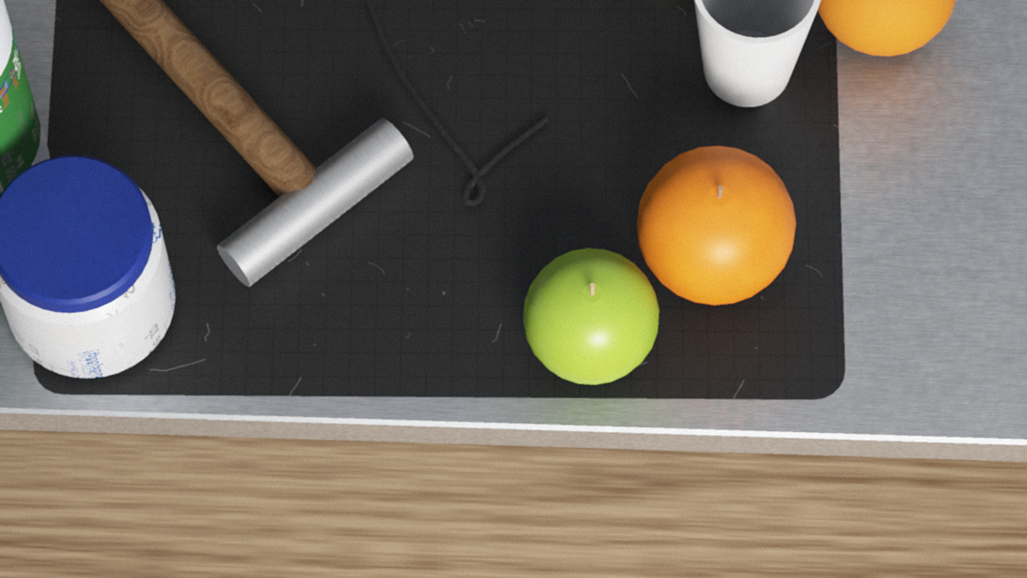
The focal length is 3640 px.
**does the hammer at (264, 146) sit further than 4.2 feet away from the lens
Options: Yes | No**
Yes

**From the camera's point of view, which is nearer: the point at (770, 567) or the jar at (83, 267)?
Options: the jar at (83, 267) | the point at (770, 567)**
the jar at (83, 267)

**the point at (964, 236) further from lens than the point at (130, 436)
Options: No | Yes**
No

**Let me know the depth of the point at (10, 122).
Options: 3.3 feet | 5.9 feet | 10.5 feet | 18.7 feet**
5.9 feet

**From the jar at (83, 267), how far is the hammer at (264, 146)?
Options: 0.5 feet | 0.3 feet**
0.5 feet

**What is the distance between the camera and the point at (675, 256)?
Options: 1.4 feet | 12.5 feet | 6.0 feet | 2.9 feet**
6.0 feet

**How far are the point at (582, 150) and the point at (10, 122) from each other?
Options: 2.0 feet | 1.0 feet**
1.0 feet

